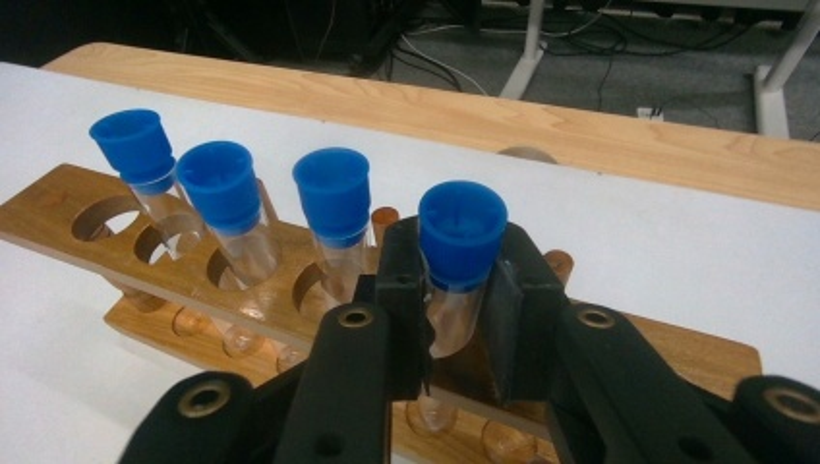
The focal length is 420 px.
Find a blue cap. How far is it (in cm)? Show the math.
Position in the image: (463, 209)
Edges: (463, 182), (463, 290)
Size in the image = 290 - 182 = 108 px
Physical size ~ 1.9 cm
Depth = focal length * physical size / size in the image = 420 * 1.9 / 108 = 7.4 cm
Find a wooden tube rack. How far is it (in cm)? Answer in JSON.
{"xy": [55, 215], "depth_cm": 14.7}
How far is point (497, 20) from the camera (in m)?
1.854
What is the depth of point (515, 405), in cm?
8.1
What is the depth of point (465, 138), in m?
0.330
